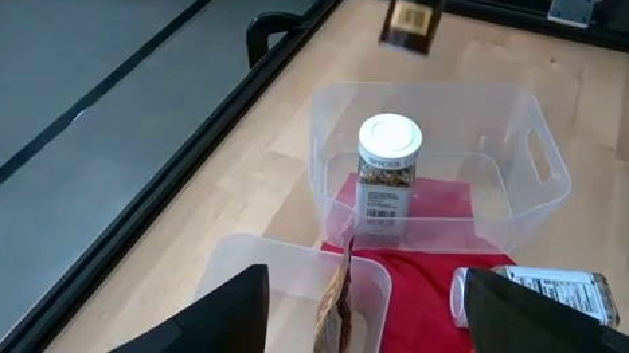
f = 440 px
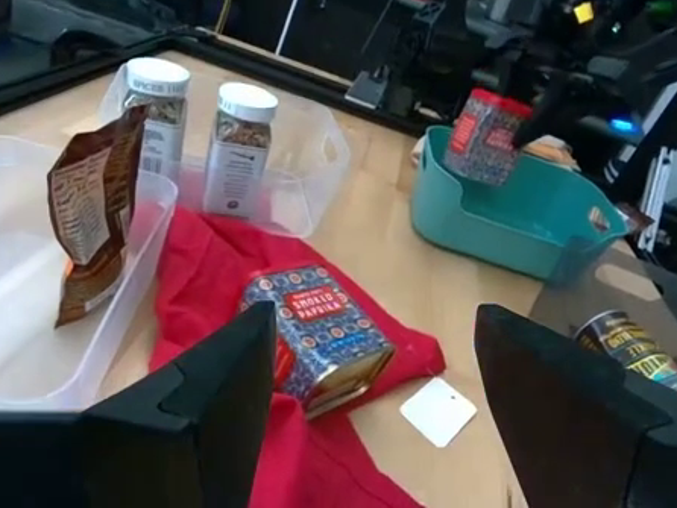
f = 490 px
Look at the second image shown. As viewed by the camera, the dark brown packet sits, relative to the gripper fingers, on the left.
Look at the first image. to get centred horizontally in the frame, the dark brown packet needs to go left.
